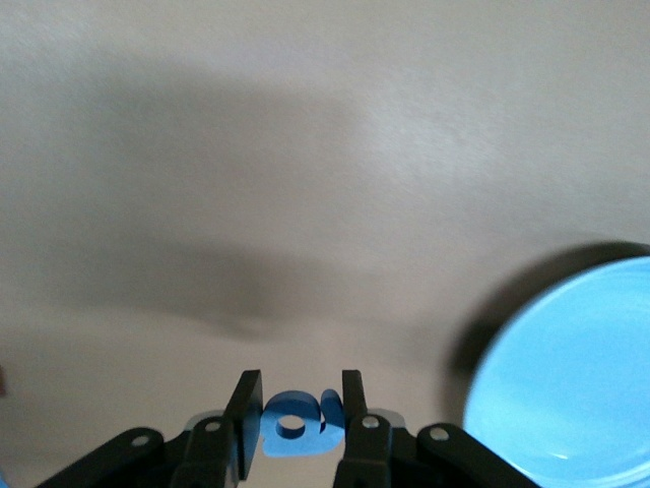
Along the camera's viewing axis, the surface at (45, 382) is 24.2 centimetres out.
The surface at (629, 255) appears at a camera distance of 23.3 centimetres.
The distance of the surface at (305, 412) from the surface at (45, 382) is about 19.1 centimetres.
